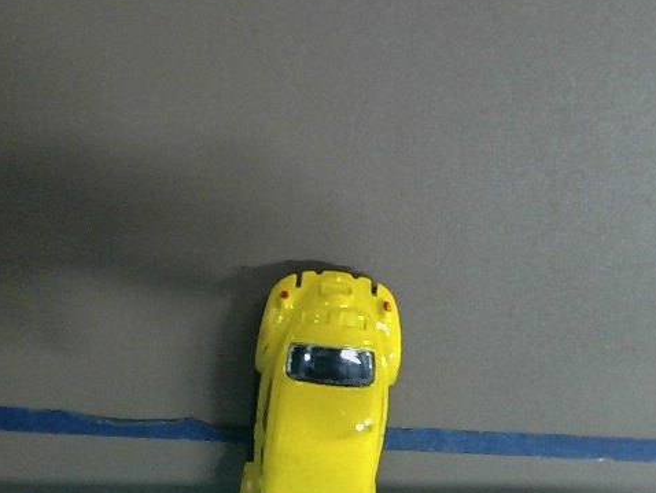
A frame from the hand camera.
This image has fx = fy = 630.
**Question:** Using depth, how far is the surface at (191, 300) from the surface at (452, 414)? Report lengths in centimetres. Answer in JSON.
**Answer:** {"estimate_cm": 10.3}

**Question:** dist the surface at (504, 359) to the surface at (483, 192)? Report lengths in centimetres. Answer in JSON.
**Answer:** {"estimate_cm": 6.1}

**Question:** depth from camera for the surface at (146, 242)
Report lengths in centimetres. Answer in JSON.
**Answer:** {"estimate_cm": 21.4}

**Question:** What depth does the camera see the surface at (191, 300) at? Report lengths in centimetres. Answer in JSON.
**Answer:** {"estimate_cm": 22.0}

